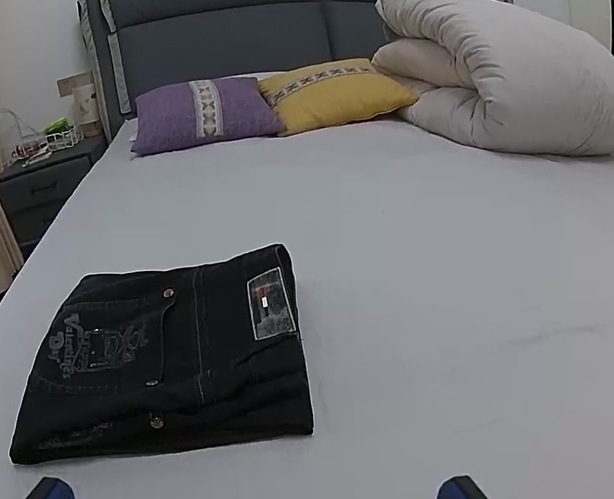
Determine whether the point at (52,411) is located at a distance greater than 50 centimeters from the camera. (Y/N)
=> N.
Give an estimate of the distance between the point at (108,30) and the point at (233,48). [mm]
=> Approximately 719 millimeters.
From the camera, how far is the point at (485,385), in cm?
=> Approximately 37.7 centimeters.
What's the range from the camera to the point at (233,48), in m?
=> Approximately 2.334 meters.
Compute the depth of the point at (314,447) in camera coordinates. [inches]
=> Approximately 12.8 inches.
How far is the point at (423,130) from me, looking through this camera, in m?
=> Approximately 1.466 meters.
